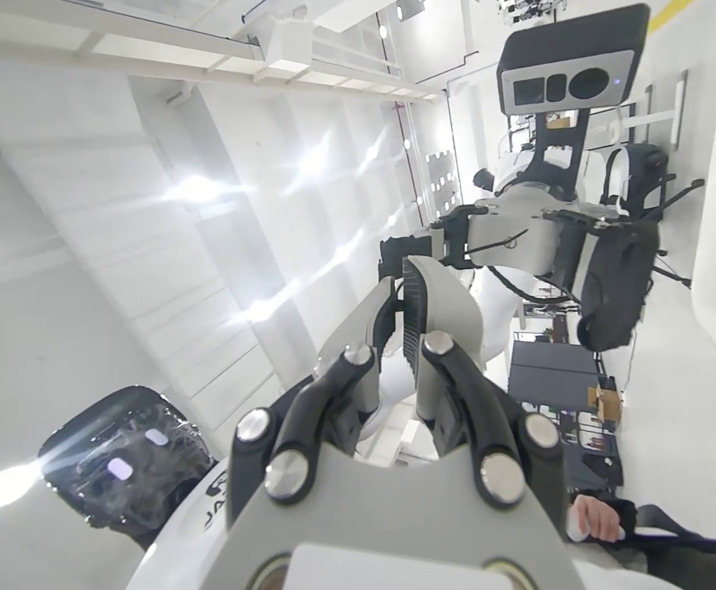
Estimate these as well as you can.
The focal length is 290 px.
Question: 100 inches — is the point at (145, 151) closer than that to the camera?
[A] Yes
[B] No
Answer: B

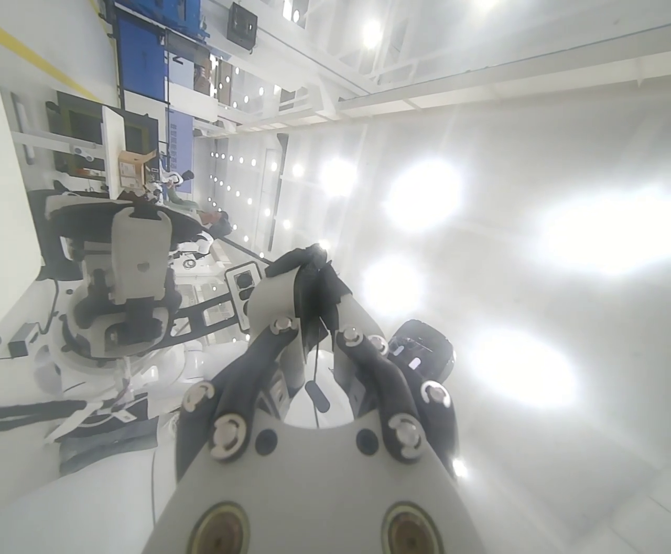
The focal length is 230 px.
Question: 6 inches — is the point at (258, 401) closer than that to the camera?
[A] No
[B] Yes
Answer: B

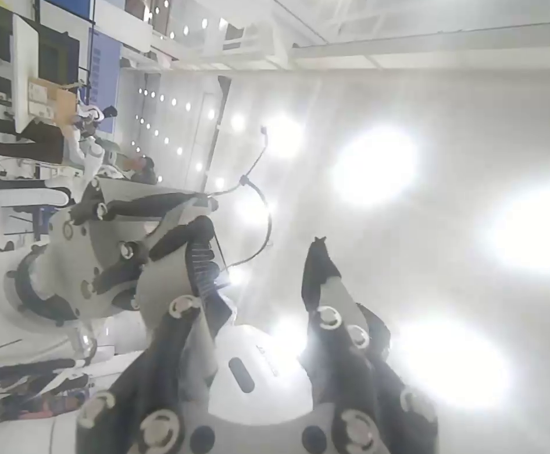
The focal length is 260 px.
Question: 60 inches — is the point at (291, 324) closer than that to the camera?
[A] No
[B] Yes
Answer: A

